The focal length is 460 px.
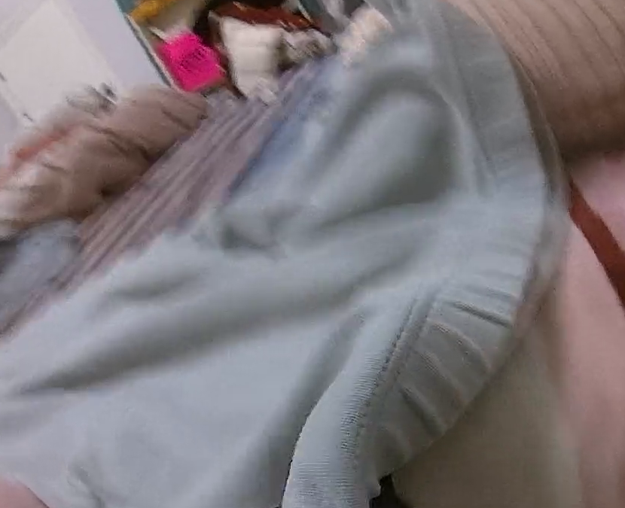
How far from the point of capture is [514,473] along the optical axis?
103mm

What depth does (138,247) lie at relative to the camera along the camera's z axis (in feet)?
1.76

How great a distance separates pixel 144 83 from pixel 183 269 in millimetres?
3370

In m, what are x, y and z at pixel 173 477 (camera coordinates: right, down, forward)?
(-0.058, 0.089, 0.168)

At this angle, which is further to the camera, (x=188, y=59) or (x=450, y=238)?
(x=188, y=59)

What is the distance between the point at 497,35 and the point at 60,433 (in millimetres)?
324

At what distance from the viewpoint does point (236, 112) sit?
45.78 inches

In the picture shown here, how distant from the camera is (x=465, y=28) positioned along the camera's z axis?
7.80 inches

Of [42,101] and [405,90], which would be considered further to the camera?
[42,101]

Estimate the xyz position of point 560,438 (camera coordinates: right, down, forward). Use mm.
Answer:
(67, 46, 104)

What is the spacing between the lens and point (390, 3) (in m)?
0.23

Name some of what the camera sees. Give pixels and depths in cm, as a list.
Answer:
- ribbed waistband (492, 268): 14.7 cm

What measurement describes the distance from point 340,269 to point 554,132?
12.3 cm

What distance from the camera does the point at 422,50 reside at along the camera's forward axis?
0.21m

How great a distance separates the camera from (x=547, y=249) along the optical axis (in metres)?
0.15

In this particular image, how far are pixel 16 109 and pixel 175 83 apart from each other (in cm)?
163.2

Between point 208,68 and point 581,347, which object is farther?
point 208,68

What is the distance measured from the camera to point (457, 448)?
0.362 feet
